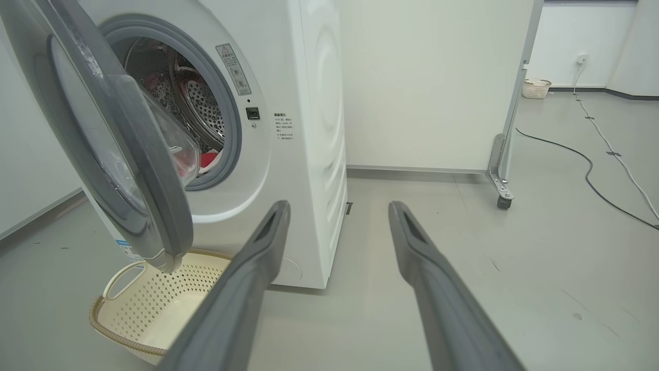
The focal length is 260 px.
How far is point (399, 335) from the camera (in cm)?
55.6
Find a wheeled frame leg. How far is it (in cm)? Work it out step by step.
Location: (504, 201)
Edges: (493, 141), (503, 208)
Apparent size = sqrt((503 - 493)^2 + (208 - 141)^2) = 68 px
Real size ≈ 25.2 cm
Depth = focal length * real size / apparent size = 260 * 25.2 / 68 = 96.4 cm
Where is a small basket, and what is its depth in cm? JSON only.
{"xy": [140, 317], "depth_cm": 55.6}
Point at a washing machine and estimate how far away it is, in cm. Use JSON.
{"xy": [186, 86], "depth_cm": 68.8}
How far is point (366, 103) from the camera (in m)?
0.930
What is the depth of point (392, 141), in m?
0.995
